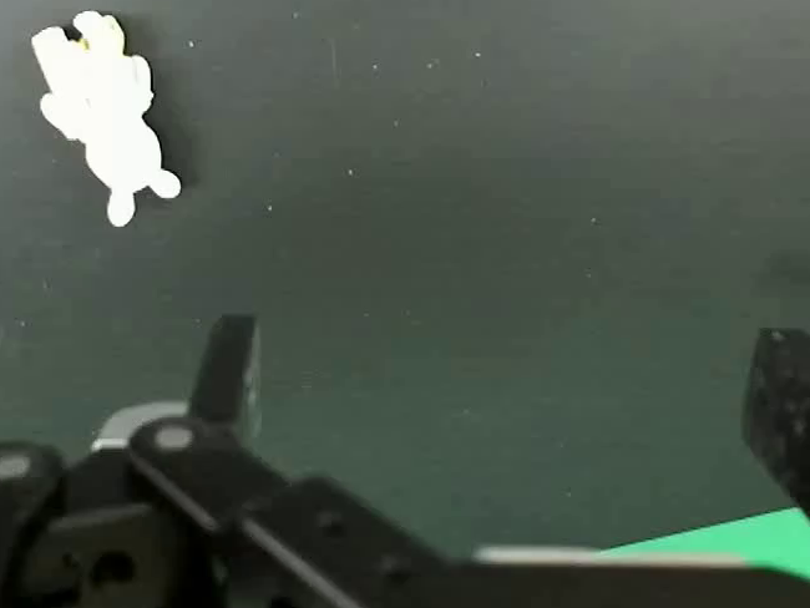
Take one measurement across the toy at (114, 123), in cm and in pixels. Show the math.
Real span ~ 8.8 cm
Opposite edges: (60, 27), (155, 194)
Span in pixels = sqrt((155 - 60)**2 + (194 - 27)**2) = 192 px
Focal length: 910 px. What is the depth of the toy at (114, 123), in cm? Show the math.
Distance from the camera = focal length * real span / span in pixels = 910 * 8.8 / 192 = 41.7 cm
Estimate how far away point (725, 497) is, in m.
0.65
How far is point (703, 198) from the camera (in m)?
0.50
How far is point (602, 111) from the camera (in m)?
0.47
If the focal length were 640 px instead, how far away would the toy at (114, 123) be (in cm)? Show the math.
Distance from the camera = focal length * real span / span in pixels = 640 * 8.8 / 192 = 29.3 cm
